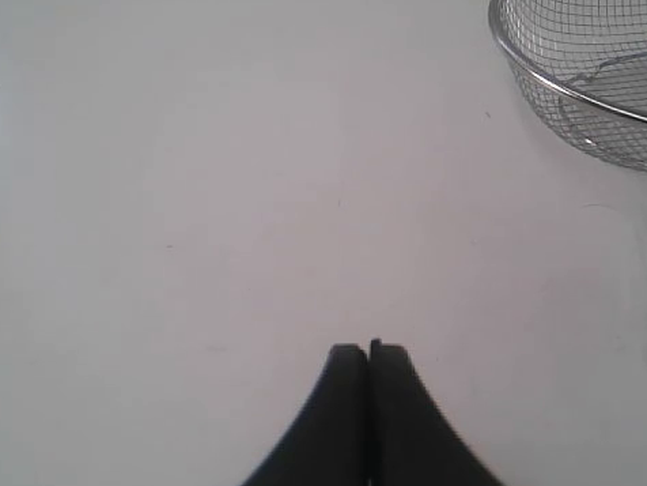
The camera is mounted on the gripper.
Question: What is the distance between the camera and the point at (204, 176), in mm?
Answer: 367 millimetres

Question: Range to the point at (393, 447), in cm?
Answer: 8.5 centimetres

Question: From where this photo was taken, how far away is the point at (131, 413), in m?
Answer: 0.262 metres

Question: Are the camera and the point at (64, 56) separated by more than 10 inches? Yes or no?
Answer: Yes

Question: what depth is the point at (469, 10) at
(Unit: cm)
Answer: 51.1 centimetres

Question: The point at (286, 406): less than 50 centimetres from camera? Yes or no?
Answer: Yes

